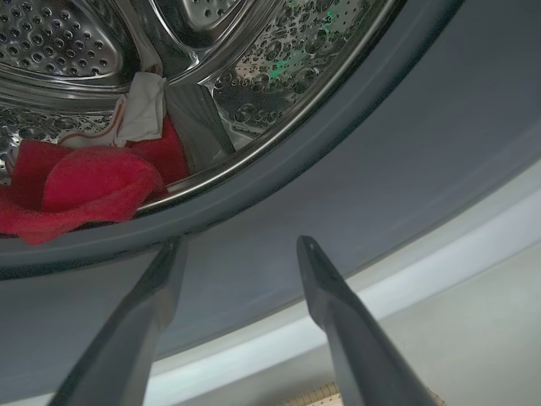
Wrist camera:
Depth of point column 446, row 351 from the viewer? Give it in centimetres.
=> about 37.9 centimetres
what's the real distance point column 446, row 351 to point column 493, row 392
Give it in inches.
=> about 2.7 inches
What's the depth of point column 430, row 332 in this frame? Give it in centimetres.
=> about 39.3 centimetres
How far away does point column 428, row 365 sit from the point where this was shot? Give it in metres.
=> about 0.370 metres
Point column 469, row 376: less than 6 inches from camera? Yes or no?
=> no
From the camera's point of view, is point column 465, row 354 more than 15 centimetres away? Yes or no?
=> yes
